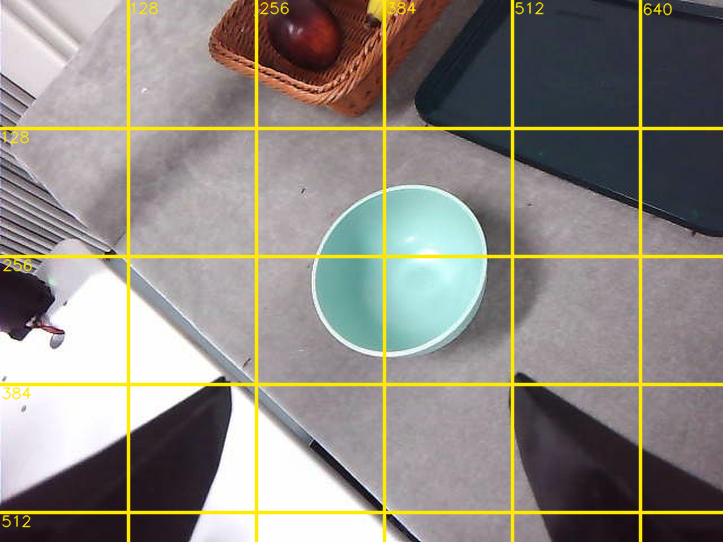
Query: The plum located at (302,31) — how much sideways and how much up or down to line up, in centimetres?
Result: left by 6, up by 11
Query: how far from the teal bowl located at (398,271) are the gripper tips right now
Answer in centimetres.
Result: 25
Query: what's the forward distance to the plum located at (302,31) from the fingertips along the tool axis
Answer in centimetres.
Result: 40
